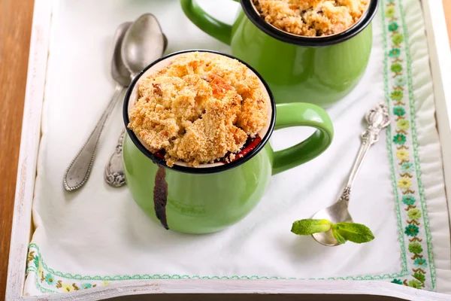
- Can you tell how far the mint sprig at (x=336, y=229) is from the camera in cm?
= 51.4
- Tell me the distance from the viewpoint to the baked crumble crust at (x=199, y=109). Give it in cm.
= 45.8
- The green enamel mug at (x=217, y=180) vs the ornate spoon handle at (x=89, y=150): is the first one nearer the camera? (Y/N)
= Y
- How far back from the lens is the black mug rim at (x=198, y=168) in cm?
= 44.5
- Quick one: pixel (x=65, y=18) or pixel (x=55, y=235), which is farther out from the camera?
= pixel (x=65, y=18)
- Please determine how far apart pixel (x=55, y=235) and the vintage silver spoon at (x=135, y=62) are. Give it in cm.
= 13.8
